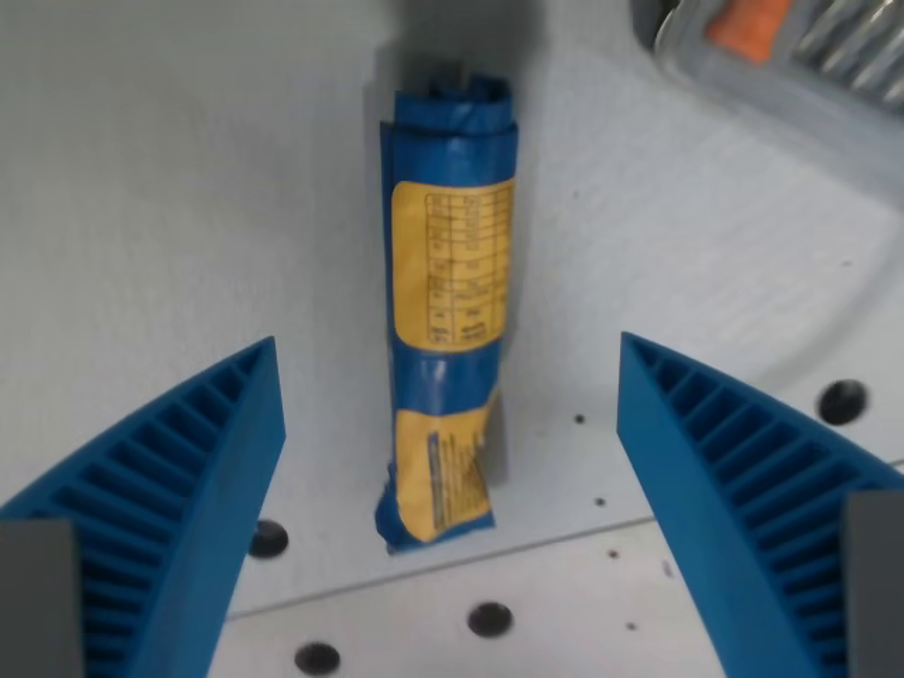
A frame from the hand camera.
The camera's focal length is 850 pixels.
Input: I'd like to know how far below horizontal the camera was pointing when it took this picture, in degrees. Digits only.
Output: 65
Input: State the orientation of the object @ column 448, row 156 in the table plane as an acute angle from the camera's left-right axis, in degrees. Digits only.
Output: 89
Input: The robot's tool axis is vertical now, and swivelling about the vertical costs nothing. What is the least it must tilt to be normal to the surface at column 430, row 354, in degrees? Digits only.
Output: 12
